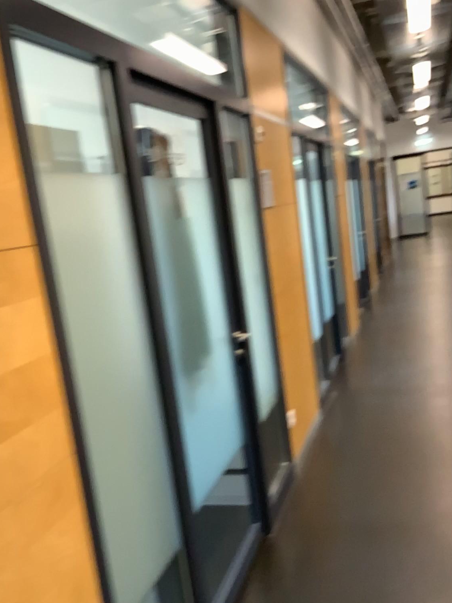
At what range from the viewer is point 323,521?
10.4 ft

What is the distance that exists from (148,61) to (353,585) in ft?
7.10

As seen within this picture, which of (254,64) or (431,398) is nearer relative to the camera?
(254,64)

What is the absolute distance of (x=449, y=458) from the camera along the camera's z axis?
12.4ft

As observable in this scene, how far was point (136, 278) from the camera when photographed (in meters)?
2.02

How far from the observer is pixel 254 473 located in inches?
123

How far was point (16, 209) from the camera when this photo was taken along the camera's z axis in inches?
55.9

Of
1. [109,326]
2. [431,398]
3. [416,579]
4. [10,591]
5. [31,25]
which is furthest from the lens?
[431,398]

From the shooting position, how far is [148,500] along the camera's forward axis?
6.53 ft

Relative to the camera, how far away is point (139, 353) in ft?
6.59

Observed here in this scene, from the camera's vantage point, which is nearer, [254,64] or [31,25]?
[31,25]

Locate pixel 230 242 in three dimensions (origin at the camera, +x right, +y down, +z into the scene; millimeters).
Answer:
(19, -286, 3141)

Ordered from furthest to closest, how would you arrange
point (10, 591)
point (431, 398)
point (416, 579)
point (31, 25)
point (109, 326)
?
point (431, 398) → point (416, 579) → point (109, 326) → point (31, 25) → point (10, 591)

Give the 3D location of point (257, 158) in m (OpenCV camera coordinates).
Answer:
(0.18, -0.81, 3.68)

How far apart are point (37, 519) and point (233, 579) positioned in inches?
60.4

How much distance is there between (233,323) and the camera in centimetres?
298

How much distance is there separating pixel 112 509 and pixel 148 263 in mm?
770

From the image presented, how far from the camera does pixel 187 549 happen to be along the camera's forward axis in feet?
7.23

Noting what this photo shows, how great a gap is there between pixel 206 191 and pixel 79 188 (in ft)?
3.66

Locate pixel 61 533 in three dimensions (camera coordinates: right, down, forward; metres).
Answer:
(-0.38, 0.53, 1.46)

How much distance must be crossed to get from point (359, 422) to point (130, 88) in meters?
3.09

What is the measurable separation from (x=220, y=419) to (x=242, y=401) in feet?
0.44

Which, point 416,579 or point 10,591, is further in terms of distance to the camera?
point 416,579
